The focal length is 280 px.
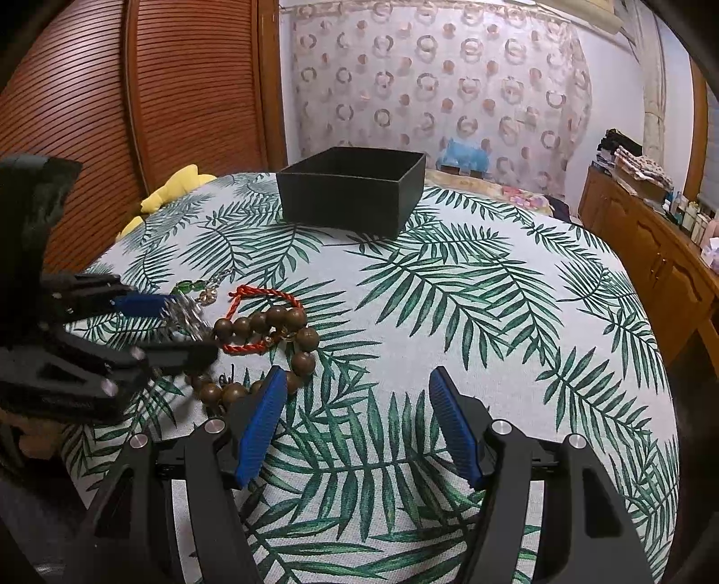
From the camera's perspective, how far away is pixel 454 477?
0.105 meters

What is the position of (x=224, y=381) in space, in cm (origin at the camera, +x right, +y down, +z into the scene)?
(-7.9, 4.6, 14.5)

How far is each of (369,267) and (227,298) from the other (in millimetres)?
116

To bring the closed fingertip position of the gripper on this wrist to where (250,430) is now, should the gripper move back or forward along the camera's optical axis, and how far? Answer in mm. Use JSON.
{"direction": "back", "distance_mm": 53}

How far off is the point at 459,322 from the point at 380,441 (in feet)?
0.310

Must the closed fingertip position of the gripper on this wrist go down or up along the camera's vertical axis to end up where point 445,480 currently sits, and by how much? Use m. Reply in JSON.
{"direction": "down", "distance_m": 0.045}

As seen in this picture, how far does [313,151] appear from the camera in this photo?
84.05 inches

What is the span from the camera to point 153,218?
1.142 ft

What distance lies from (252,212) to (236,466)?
316 mm

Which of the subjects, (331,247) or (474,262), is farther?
(331,247)

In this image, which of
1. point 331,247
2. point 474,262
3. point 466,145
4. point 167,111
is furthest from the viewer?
point 466,145

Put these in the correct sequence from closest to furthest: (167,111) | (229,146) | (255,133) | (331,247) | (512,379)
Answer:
1. (512,379)
2. (331,247)
3. (167,111)
4. (229,146)
5. (255,133)

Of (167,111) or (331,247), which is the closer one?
(331,247)

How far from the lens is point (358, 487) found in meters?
0.105

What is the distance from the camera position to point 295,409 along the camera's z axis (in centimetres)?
13.5

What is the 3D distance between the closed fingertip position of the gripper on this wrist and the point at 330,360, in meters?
0.034

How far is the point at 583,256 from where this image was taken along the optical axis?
23.4 cm

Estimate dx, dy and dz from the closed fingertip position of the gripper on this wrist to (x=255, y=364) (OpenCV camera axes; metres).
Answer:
(-0.063, 0.000, 0.027)

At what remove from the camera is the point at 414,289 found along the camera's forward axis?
0.201 m

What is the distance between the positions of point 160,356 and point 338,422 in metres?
0.095

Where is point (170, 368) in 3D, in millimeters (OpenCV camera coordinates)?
(-91, 32, 109)

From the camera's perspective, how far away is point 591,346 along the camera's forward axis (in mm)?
150

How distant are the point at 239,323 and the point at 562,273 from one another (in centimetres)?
27.8

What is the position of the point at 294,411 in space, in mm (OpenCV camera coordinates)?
(-34, 57, 135)

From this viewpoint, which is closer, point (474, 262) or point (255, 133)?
point (474, 262)

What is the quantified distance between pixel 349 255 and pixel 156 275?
0.201m

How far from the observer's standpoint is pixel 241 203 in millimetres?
342
